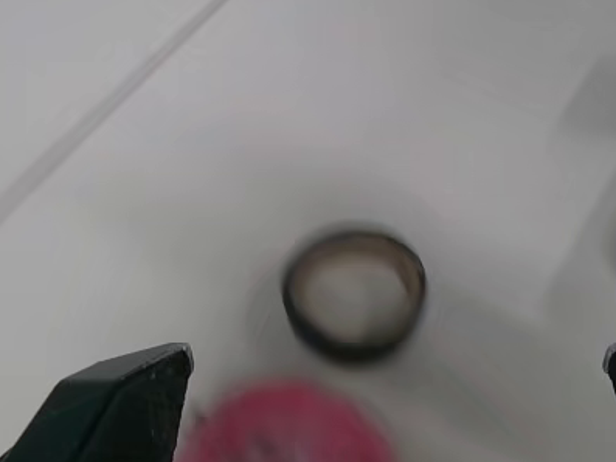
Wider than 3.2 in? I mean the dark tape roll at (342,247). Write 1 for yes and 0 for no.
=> 0
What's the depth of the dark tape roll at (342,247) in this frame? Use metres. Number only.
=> 0.190
